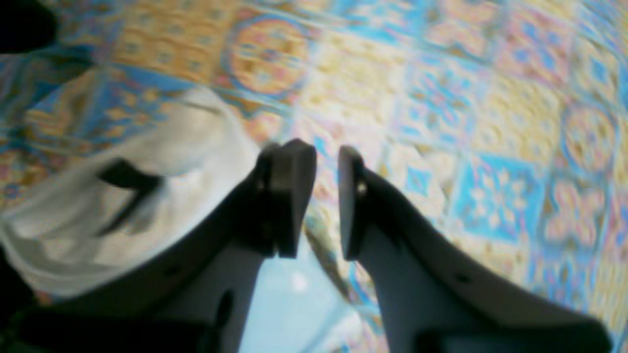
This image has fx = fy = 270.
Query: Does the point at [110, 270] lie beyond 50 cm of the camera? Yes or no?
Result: No.
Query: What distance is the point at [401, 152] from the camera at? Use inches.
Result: The point at [401, 152] sits about 10 in away.
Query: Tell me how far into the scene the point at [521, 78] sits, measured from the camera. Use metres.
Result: 0.27 m from the camera.
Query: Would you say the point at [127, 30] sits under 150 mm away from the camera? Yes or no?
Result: No.
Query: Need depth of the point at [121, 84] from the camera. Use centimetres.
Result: Looks like 23 cm.
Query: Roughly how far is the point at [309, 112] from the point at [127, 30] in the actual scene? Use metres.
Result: Estimated: 0.17 m.
